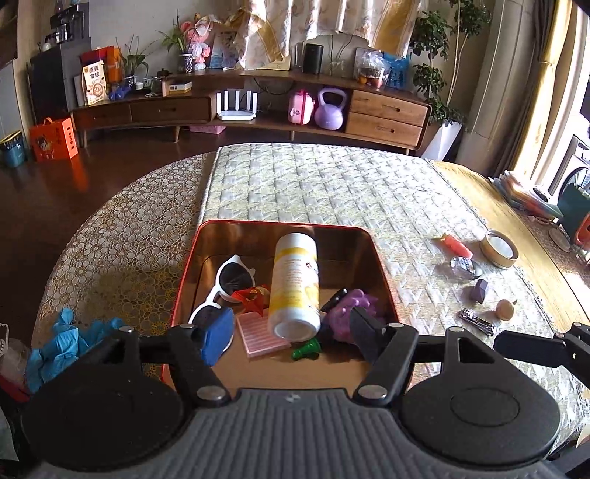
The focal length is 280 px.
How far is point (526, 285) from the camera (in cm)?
33.5
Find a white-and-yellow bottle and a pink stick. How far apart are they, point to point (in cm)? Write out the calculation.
White-and-yellow bottle: pixel (295, 280), depth ≈ 24.1 cm
Pink stick: pixel (455, 245), depth ≈ 37.0 cm
Difference across the image ≈ 24.9 cm
Depth difference = 37.0 - 24.1 = 12.9 cm
Distance = √(difference across the image² + depth difference²) = √(24.9² + 12.9²) = 28.0 cm
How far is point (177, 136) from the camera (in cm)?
161.2
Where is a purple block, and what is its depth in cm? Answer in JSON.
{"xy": [479, 291], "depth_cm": 30.1}
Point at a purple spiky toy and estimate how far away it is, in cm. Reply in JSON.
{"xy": [340, 320], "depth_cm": 22.6}
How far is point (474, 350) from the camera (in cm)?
7.2
